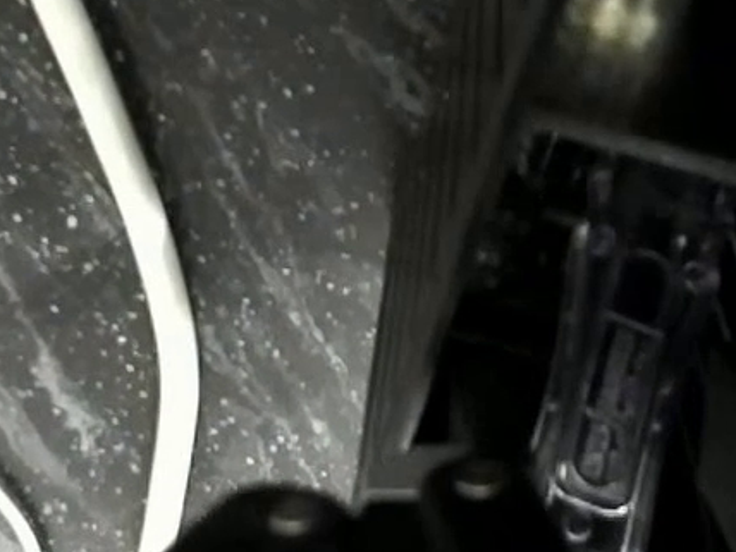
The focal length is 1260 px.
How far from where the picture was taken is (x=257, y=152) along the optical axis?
0.273 m

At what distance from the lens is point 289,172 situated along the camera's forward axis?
275 mm

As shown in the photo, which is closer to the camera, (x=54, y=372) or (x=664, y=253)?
(x=664, y=253)

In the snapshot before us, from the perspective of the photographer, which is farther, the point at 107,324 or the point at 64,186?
the point at 107,324

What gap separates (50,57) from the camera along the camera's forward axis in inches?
10.41

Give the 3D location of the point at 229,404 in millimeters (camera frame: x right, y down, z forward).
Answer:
(-34, 32, 312)

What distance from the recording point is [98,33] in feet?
0.855

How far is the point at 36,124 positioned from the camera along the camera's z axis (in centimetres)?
27.3

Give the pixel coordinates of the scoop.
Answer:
(616,406)

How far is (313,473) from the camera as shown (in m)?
0.323

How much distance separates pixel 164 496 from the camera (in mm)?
327

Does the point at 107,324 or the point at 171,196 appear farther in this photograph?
the point at 107,324

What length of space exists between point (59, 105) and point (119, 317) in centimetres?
5.6

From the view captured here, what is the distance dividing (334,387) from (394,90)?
8.1cm

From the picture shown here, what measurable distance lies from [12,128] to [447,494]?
7.11 inches

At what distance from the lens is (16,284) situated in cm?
29.7

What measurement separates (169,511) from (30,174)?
0.101 m

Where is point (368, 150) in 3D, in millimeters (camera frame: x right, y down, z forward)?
(0, -27, 271)
